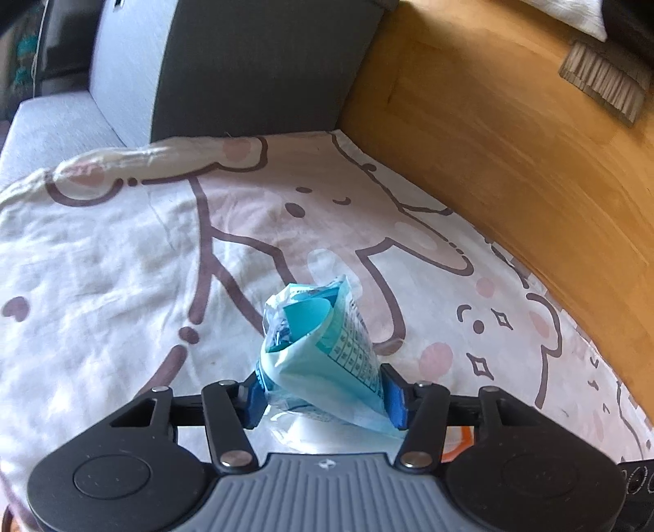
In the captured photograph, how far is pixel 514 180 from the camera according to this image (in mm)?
374

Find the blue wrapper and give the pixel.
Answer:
(323, 348)

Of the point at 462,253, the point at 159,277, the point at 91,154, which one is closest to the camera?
the point at 159,277

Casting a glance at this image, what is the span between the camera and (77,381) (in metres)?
0.128

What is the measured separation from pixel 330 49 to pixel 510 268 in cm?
43.2

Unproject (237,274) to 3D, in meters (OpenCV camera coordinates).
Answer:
(-0.070, -0.019, 0.232)

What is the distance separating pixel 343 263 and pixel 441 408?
0.724 ft

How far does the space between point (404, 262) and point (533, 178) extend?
26.1 centimetres

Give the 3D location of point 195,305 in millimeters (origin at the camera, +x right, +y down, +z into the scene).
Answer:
(-91, 4, 199)

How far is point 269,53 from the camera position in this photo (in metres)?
0.298

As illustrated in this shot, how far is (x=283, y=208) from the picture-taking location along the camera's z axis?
31.5cm

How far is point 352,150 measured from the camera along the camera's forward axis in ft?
1.668

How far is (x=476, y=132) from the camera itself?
14.87 inches

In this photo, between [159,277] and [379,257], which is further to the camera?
[379,257]

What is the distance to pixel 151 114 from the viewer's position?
261 millimetres

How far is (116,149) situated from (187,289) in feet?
0.708

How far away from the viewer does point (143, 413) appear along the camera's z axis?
0.077 meters

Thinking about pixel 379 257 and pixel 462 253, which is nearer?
pixel 379 257
